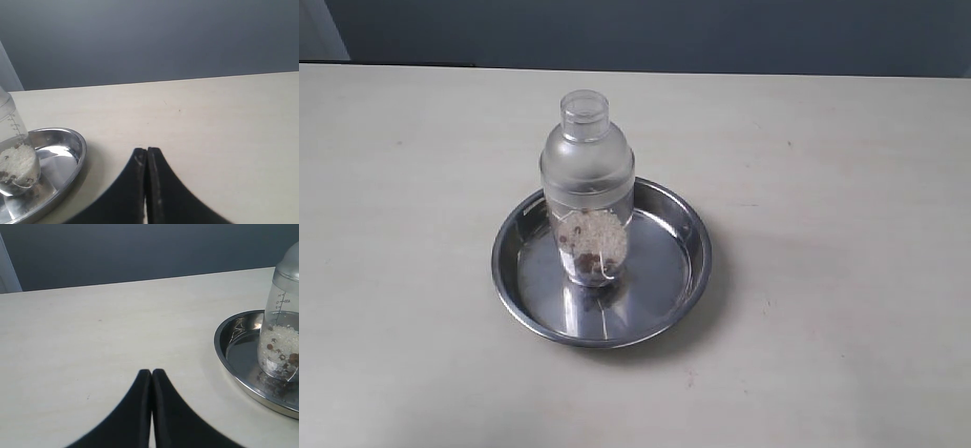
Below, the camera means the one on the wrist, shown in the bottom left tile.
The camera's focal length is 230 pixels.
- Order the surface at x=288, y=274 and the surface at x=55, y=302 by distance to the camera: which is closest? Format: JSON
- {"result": "surface at x=288, y=274"}
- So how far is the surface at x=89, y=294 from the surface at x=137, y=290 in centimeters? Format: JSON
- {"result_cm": 12.9}
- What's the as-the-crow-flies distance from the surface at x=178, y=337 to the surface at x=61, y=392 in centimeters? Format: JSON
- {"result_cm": 22.7}
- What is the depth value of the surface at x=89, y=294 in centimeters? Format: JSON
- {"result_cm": 62.0}
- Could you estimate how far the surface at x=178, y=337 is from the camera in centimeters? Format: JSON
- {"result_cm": 44.7}
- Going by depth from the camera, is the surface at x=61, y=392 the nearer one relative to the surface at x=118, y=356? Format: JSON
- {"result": true}
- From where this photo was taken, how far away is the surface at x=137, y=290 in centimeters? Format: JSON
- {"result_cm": 63.4}
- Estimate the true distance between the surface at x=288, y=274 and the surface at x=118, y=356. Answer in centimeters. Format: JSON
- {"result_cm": 27.9}
